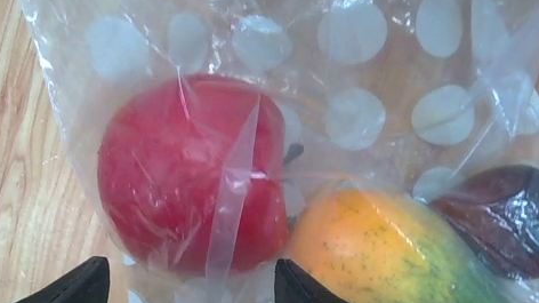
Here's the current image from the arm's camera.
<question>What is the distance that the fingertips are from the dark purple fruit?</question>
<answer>13.5 cm</answer>
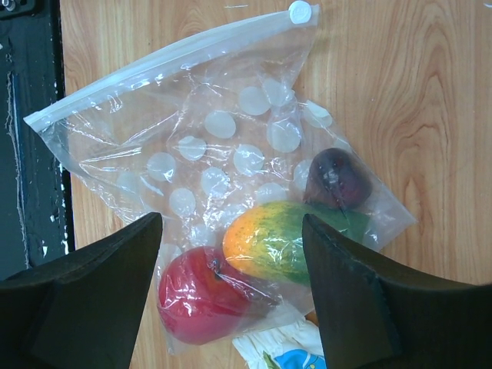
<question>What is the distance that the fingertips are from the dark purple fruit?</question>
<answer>10.5 cm</answer>
